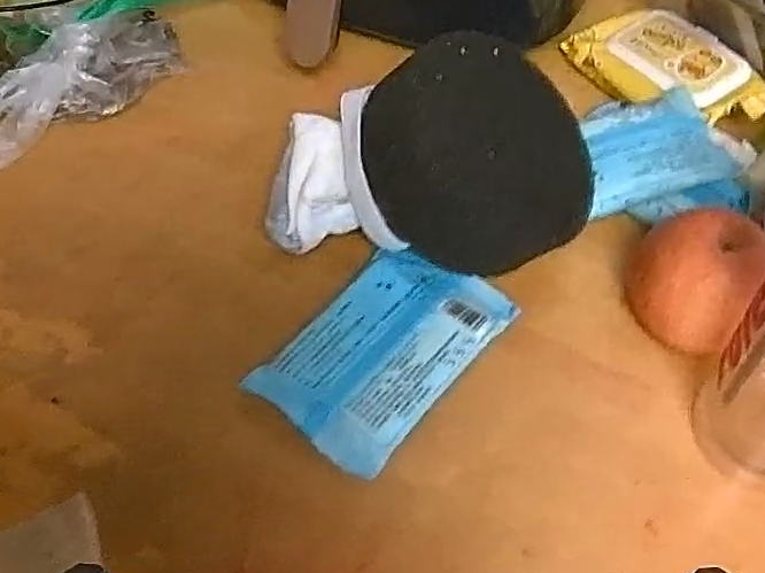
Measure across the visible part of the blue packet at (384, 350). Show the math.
Physical size ≈ 7.2 cm
Edge pixels: (330, 303), (439, 399)
Size in pixels = √((439 - 330)² + (399 - 303)²) = 145 px
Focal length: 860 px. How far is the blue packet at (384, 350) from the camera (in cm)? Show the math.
Depth = focal length × physical size / size in pixels = 860 × 7.2 / 145 = 42.7 cm
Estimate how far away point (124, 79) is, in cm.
50.0
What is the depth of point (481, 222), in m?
0.392
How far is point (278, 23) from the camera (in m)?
0.559
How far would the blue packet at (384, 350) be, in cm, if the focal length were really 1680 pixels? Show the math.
Depth = focal length × physical size / size in pixels = 1680 × 7.2 / 145 = 83.4 cm
